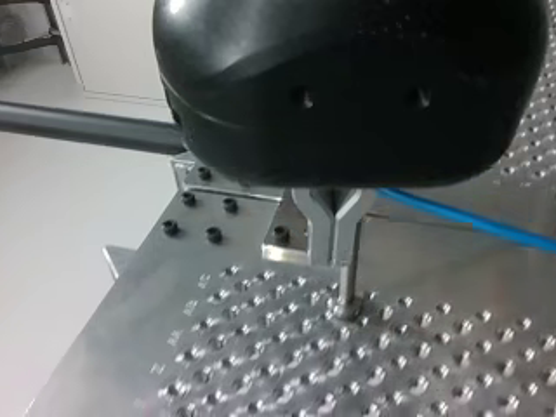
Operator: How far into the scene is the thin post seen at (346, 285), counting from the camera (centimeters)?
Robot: Approximately 26.8 centimeters.
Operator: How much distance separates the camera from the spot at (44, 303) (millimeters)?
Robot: 1234 millimeters, roughly.
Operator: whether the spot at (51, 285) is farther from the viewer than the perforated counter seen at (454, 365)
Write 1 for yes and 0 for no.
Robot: 1
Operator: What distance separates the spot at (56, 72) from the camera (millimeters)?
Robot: It's 2089 millimeters away.
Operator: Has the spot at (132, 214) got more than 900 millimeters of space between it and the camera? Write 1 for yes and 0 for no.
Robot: 1
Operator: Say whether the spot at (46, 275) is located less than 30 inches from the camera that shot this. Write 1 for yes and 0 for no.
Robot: 0
